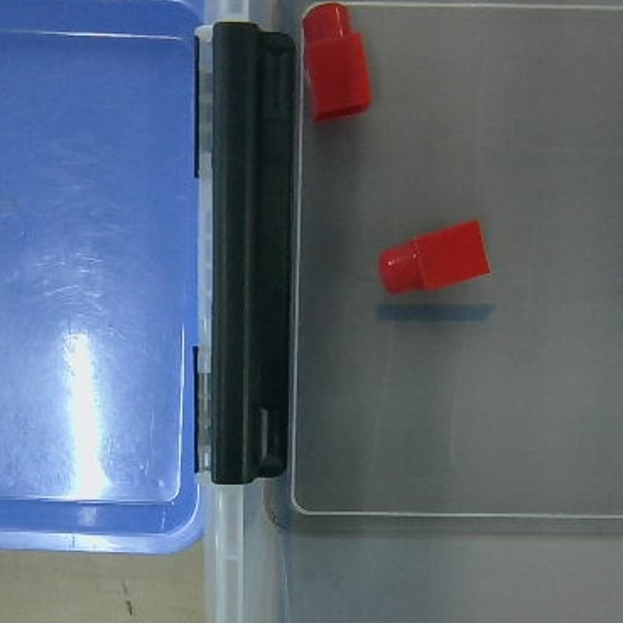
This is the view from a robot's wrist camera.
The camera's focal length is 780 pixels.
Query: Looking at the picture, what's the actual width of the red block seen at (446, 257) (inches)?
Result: 1.2 in.
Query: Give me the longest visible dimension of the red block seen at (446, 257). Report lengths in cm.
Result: 5.8 cm.
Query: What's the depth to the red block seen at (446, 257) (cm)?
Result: 43.7 cm.
